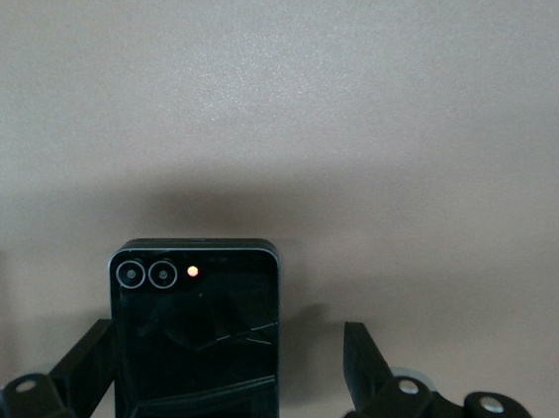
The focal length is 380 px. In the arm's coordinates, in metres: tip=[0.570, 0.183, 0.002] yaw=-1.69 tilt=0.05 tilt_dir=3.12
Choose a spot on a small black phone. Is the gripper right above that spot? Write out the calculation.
Small black phone: pixel (195, 301)
Going straight down, the gripper lands at: (232, 329)
Gap right in the picture ≈ -0.015 m
Gap up in the picture ≈ 0.014 m
Picture right, in the arm's axes = (cos(yaw), sin(yaw)) = (cos(-1.69), sin(-1.69)) = (-0.119, -0.993)
Picture up, in the arm's axes = (-sin(yaw), cos(yaw)) = (0.993, -0.119)
Move = gap right × picture right + gap up × picture up = -0.015 × (-0.119, -0.993) + 0.014 × (0.993, -0.119) = (0.016, 0.013) m
Target = tip + move = (0.570, 0.183) + (0.016, 0.013) = (0.586, 0.196) m
Distance to move = √(0.016² + 0.013²) = 0.021 m
Lined up (within 0.02 m)? 0.021 ≥ 0.02, so no
